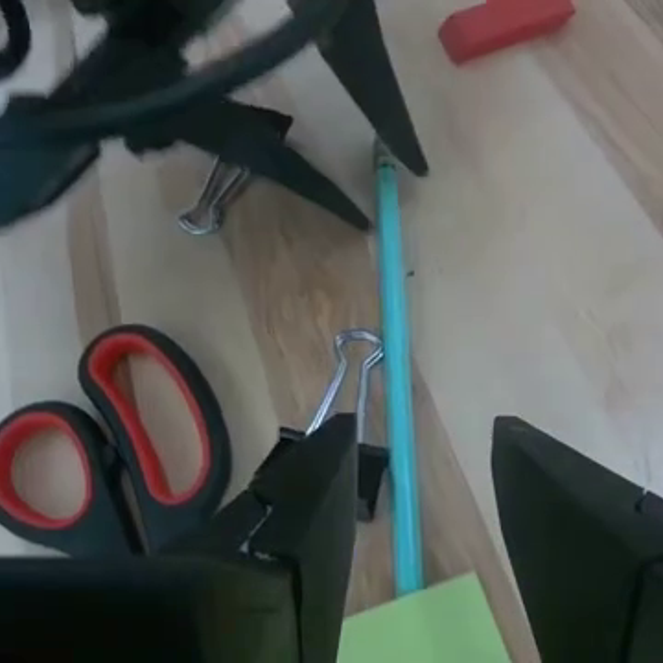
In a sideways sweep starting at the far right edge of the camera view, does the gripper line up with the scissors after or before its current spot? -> after
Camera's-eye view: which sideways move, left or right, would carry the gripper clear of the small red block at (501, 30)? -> left
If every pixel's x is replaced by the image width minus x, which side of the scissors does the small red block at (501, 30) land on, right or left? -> left
